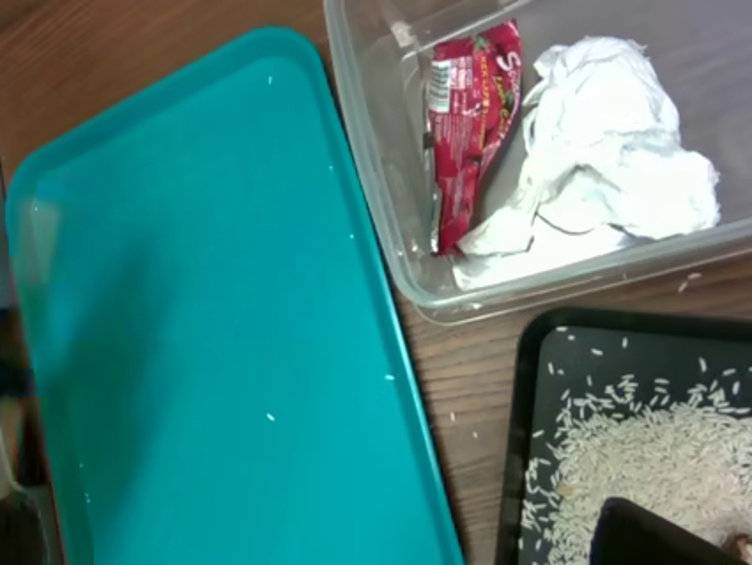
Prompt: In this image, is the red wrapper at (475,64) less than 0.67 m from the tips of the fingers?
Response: yes

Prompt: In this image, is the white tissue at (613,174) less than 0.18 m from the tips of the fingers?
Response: no

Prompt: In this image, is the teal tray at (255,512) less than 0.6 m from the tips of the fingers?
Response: yes

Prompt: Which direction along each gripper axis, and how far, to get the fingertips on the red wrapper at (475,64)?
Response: right by 0.091 m, then up by 0.066 m, then forward by 0.292 m

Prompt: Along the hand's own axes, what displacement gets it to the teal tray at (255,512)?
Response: left by 0.043 m, then down by 0.218 m, then forward by 0.234 m

